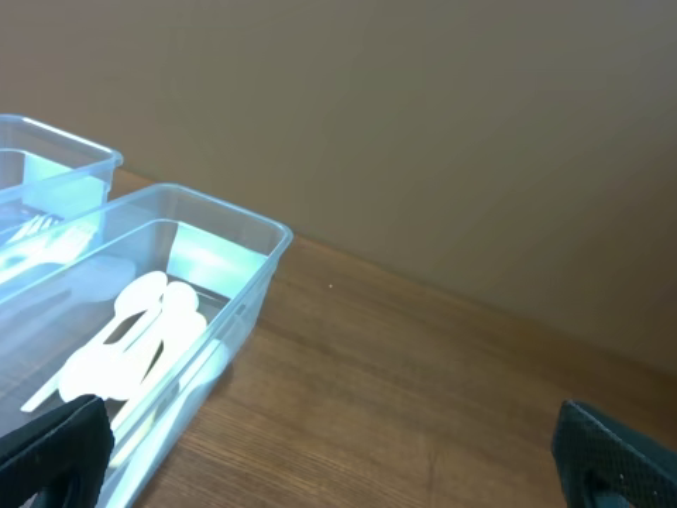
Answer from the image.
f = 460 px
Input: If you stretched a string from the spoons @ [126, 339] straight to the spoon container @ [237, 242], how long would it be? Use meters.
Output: 0.123 meters
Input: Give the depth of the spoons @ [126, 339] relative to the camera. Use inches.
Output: 13.3 inches
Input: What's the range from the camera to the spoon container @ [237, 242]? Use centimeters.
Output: 40.8 centimeters
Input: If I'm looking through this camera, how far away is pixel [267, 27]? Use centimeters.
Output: 54.5 centimeters
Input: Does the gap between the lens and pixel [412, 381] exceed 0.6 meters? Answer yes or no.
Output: No
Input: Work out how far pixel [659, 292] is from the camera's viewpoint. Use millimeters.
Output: 580 millimeters
